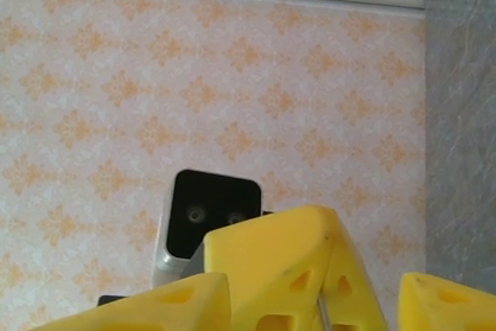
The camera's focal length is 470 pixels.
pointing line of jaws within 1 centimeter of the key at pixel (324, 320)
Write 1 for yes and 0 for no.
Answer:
0
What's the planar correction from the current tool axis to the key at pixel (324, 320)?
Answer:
right 2 mm, down 22 mm
